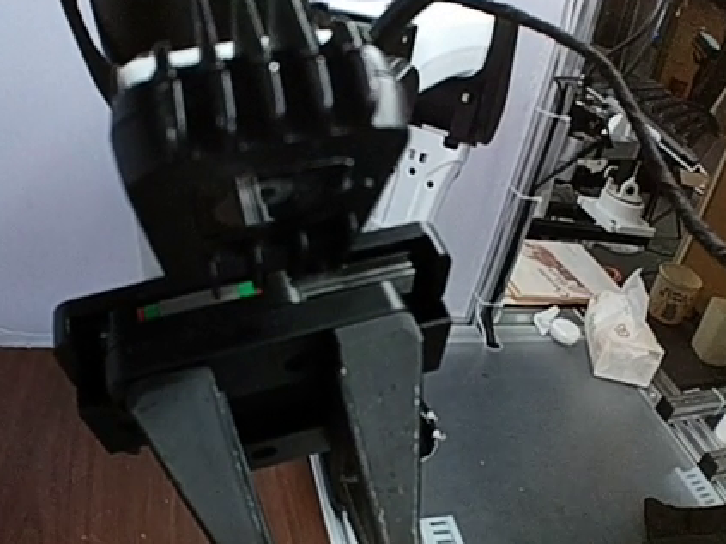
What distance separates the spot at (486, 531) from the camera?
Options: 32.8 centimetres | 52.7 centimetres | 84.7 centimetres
52.7 centimetres
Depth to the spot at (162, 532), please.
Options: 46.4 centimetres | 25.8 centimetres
46.4 centimetres
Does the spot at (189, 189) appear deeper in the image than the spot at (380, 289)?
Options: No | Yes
No
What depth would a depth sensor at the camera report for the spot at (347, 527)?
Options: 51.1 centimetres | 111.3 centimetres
51.1 centimetres
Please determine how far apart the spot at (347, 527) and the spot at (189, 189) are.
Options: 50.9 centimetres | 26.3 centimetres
50.9 centimetres
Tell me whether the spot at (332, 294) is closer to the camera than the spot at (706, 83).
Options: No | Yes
Yes
